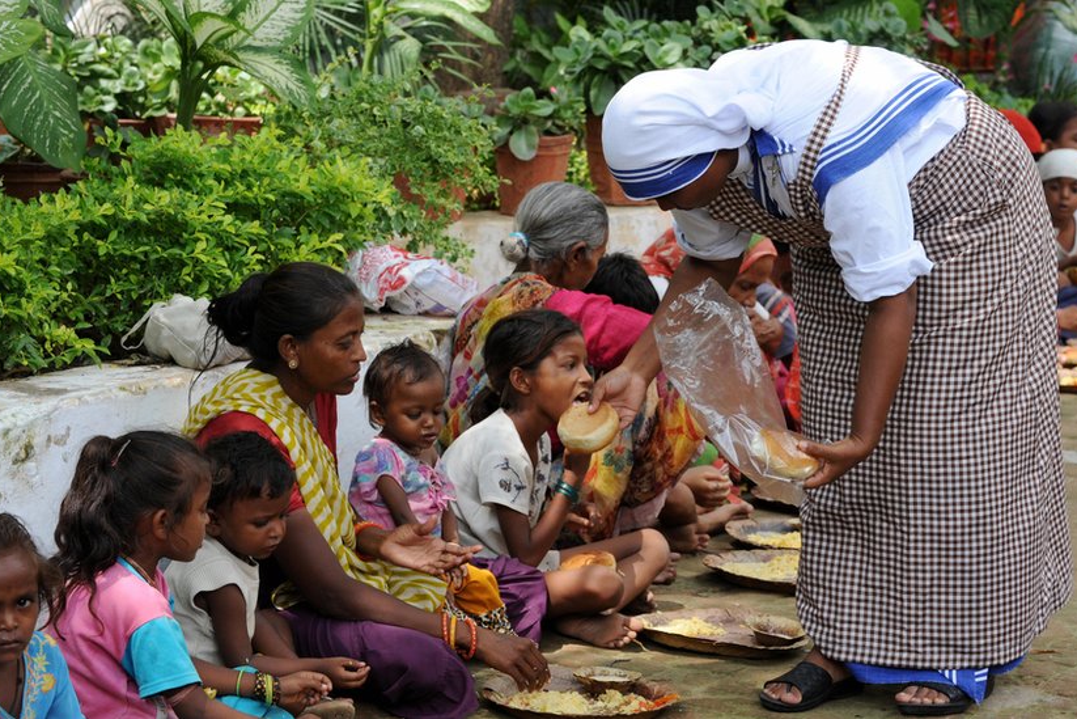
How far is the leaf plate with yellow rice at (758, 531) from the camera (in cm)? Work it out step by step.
Edges: (725, 531), (800, 533)
Real span: about 24.1 cm
Span in pixels = sqrt((800 - 725)^2 + (533 - 531)^2) = 75 px
Focal length: about 1610 px
Distance from the camera = focal length * real span / span in pixels = 1610 * 24.1 / 75 = 517.3 cm
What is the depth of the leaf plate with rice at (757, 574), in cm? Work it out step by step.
Edges: (703, 562), (797, 572)
Real span: about 28.2 cm
Span in pixels = sqrt((797 - 703)^2 + (572 - 562)^2) = 95 px
Distance from the camera = focal length * real span / span in pixels = 1610 * 28.2 / 95 = 477.9 cm
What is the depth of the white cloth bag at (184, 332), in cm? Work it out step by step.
Edges: (135, 323), (247, 358)
Real span: about 30.3 cm
Span in pixels = sqrt((247 - 135)^2 + (358 - 323)^2) = 117 px
Distance from the camera = focal length * real span / span in pixels = 1610 * 30.3 / 117 = 416.9 cm
